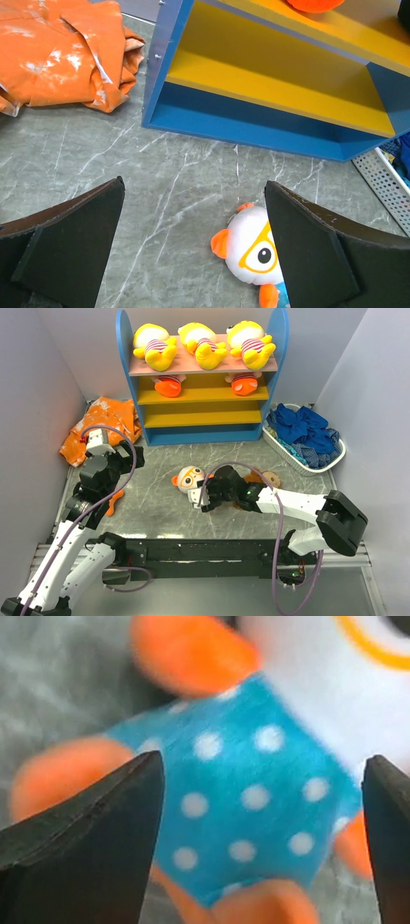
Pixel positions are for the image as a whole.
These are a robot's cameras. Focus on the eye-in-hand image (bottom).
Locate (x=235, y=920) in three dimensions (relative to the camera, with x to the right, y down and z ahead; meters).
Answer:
(0.010, 0.048, 0.184)

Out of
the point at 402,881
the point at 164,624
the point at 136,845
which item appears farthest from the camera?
the point at 164,624

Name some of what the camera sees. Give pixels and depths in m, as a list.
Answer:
- dotted-shirt doll (298, 742): 0.167 m

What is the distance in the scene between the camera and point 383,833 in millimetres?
112

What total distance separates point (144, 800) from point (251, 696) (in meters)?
0.05

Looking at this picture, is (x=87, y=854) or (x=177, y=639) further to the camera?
(x=177, y=639)

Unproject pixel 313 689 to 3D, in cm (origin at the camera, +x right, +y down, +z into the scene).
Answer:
(3.3, -2.5, 16.5)

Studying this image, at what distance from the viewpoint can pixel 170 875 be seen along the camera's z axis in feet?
0.61

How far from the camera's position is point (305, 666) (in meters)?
0.17

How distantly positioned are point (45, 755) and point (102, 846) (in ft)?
0.24

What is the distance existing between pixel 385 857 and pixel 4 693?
0.14 m

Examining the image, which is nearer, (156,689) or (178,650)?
(178,650)

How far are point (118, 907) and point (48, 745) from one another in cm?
10.5

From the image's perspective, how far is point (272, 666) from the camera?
0.17 m

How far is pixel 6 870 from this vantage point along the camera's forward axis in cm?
7.7

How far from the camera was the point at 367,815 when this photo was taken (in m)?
0.14

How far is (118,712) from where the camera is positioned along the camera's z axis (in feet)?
0.70

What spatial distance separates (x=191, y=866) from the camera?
0.598 feet
